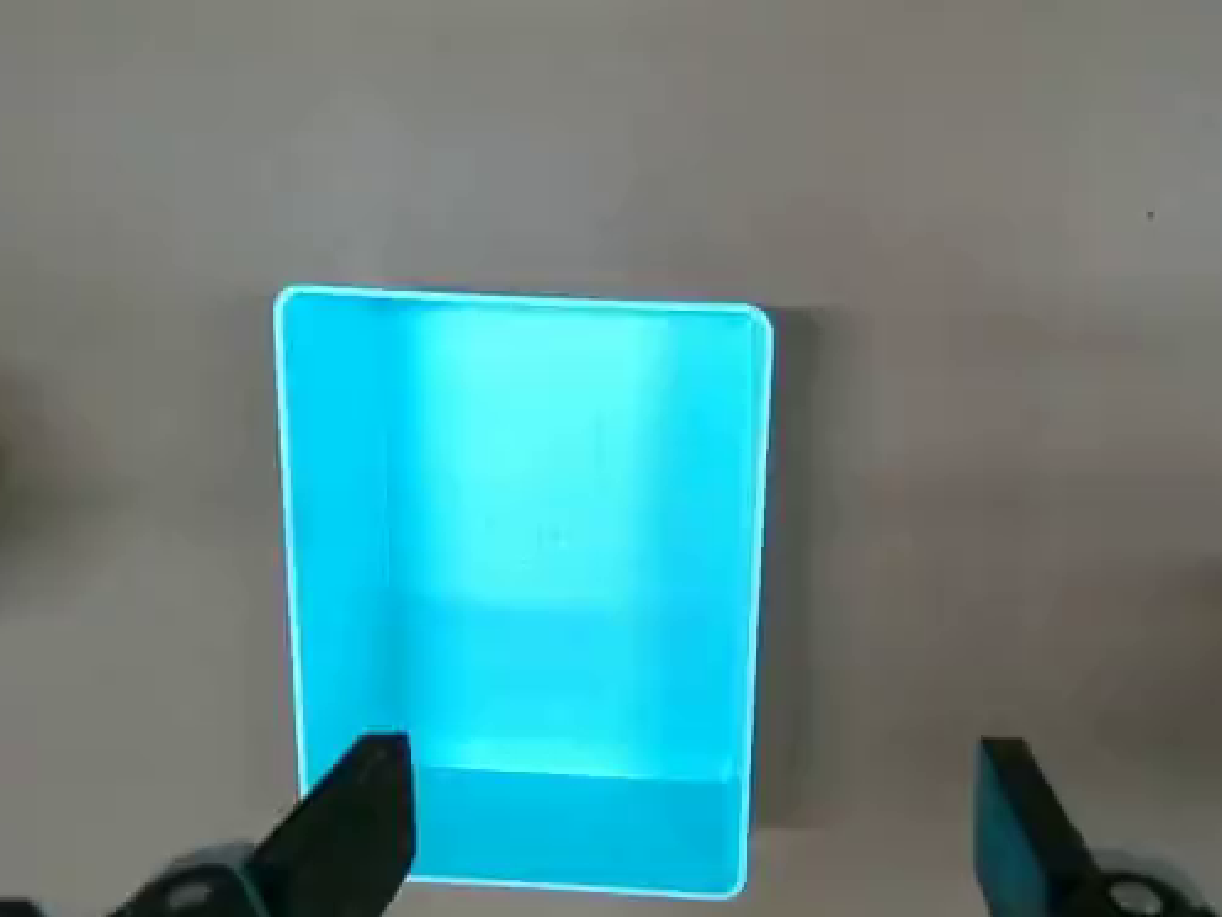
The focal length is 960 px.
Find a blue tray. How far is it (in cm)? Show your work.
Location: (523, 575)
Edges: (500, 885), (525, 296)
Apparent span = √((525 - 500)² + (885 - 296)²) = 590 px
Real span ≈ 33.7 cm
Distance from the camera = focal length · real span / apparent span = 960 · 33.7 / 590 = 54.8 cm
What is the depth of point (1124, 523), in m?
0.572
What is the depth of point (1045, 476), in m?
0.568
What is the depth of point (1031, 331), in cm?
55.1
